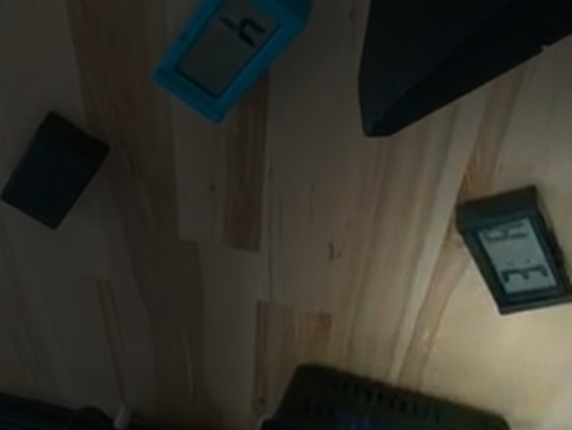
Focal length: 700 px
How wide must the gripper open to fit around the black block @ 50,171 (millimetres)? 34 mm.
